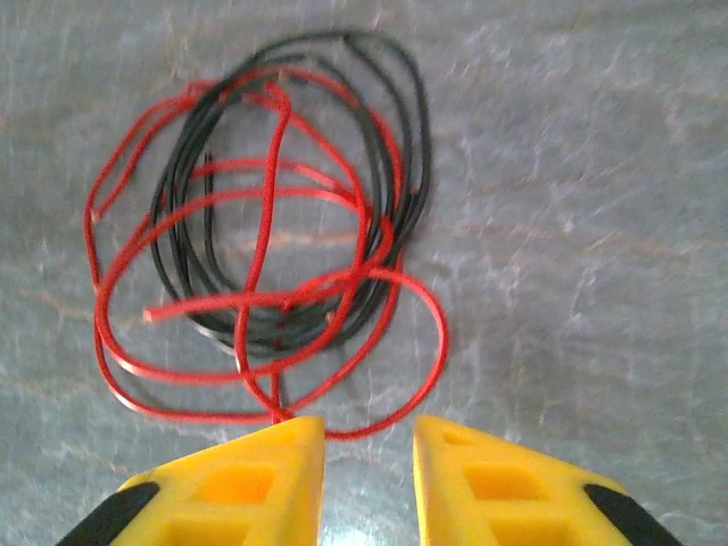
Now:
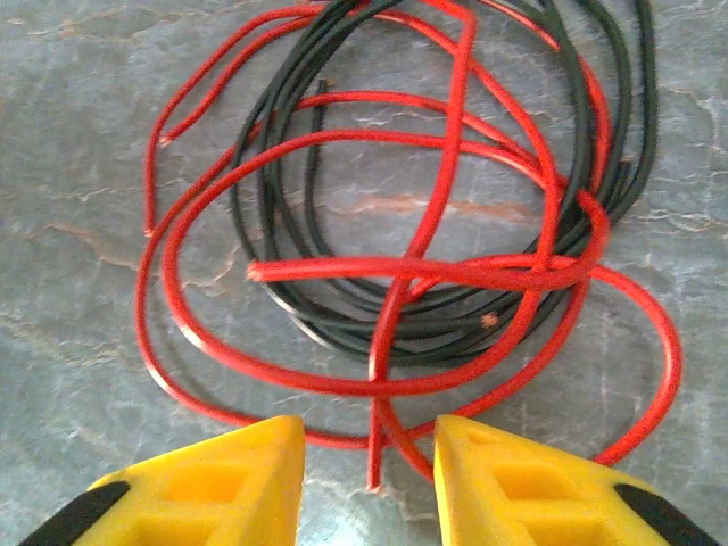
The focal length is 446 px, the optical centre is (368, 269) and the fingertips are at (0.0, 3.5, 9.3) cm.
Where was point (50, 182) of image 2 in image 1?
[10, 258]
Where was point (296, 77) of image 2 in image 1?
[186, 156]
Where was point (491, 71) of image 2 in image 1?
[325, 132]
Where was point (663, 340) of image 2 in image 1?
[437, 318]
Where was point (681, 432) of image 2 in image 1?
[464, 370]
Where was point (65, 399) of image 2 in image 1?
[53, 428]
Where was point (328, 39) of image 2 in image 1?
[204, 124]
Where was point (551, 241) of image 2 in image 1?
[361, 256]
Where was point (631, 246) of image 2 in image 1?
[425, 249]
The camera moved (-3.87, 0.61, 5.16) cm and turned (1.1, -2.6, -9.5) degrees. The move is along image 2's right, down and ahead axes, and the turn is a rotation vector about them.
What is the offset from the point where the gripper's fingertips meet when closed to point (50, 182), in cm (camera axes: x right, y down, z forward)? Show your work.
Same point in image 1: (10, 258)
Lens distortion: small
Corrected for the turn = (10, 258) rotated by (-1.1, 2.6, 9.5) degrees = (48, 212)
Parallax in y = 212 - 182 = 30 px
Pixels from centre = 212 - 269 = -57 px
Depth = (focal length * move down - pixels from centre * move ahead) / parallax = (446 * 0.61 - (-57) * 5.16) / 30 = (272.06 - (-294.12)) / 30 = 566.18 / 30 = 18.9 cm
Right of the camera = (x - centre x) * depth / focal length = (50 - 368) * 18.9 / 446 = -13.5 cm
Down from the camera = (y - centre y) * depth / focal length = (182 - 269) * 18.9 / 446 = -3.7 cm
Offset = (right, down, depth) - fingertips = (-13.5, -3.7, 18.9) - (0.0, 3.5, 9.3) = (-13.5, -7.2, 9.6) cm
Between the fingers? no
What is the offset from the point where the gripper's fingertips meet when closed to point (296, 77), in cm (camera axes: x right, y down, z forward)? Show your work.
Same point in image 1: (186, 156)
Lens distortion: small
Corrected for the turn = (186, 156) rotated by (-1.1, 2.6, 9.5) degrees = (230, 141)
Parallax in x = 230 - 296 = -66 px
Pixels from centre = 230 - 368 = -138 px
Depth = (focal length * move right - pixels from centre * move ahead) / parallax = (446 * (-3.87) - (-138) * 5.16) / (-66) = (-1726.02 - (-712.08)) / (-66) = -1013.94 / (-66) = 15.4 cm
Right of the camera = (x - centre x) * depth / focal length = (296 - 368) * 15.4 / 446 = -2.5 cm
Down from the camera = (y - centre y) * depth / focal length = (77 - 269) * 15.4 / 446 = -6.6 cm
Offset = (right, down, depth) - fingertips = (-2.5, -6.6, 15.4) - (0.0, 3.5, 9.3) = (-2.5, -10.1, 6.1) cm
Between the fingers? no
